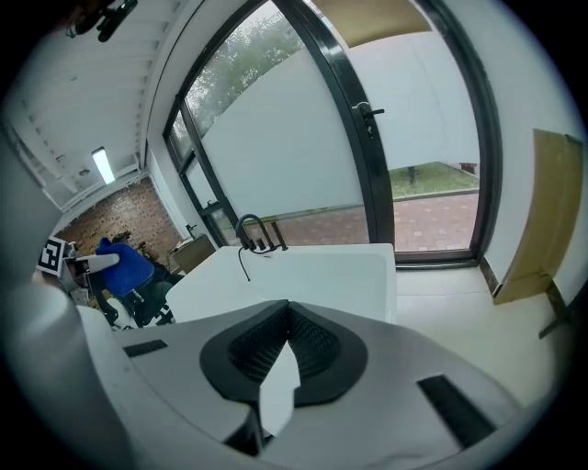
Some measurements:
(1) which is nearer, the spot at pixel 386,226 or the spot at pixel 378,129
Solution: spot at pixel 378,129
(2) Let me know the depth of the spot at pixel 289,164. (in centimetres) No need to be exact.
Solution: 102
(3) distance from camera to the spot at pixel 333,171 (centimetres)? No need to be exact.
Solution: 90
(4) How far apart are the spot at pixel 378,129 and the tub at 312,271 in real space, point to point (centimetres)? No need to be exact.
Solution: 91
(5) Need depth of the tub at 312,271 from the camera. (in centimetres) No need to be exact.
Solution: 74
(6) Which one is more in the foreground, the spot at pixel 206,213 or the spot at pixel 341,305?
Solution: spot at pixel 341,305
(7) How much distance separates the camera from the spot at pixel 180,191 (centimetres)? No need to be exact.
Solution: 185
